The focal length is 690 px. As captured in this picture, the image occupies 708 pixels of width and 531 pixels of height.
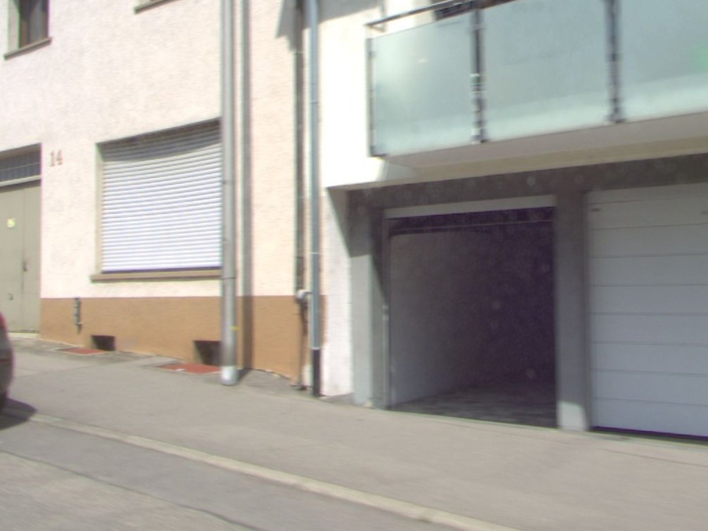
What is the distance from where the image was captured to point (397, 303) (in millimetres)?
8509

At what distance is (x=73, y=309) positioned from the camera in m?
11.2

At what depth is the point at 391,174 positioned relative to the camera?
7.31 m

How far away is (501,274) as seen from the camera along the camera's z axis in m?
10.6

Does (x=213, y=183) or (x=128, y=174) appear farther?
(x=128, y=174)

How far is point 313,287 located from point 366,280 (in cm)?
60

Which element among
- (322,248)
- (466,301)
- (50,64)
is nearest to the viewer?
(322,248)

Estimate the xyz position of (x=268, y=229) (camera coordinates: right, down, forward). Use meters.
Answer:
(-0.98, -0.42, 8.52)

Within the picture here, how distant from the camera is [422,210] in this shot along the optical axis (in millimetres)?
7788

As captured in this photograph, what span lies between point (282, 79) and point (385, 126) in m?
2.36

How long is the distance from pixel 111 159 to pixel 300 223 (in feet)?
13.6

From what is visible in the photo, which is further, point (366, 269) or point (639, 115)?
point (366, 269)

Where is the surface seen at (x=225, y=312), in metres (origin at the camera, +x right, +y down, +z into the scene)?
(-1.36, 0.49, 7.89)

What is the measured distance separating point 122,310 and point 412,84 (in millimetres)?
5810

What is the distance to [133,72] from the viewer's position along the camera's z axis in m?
10.3

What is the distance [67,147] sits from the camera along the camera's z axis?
11342 millimetres

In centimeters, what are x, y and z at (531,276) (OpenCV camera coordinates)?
(298, 18, 1135)

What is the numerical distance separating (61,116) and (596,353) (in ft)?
29.5

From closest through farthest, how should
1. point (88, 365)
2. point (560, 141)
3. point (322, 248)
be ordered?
point (560, 141)
point (322, 248)
point (88, 365)

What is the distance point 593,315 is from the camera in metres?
6.42

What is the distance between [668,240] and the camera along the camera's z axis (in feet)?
19.7

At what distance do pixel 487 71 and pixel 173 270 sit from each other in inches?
214

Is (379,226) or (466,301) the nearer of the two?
(379,226)
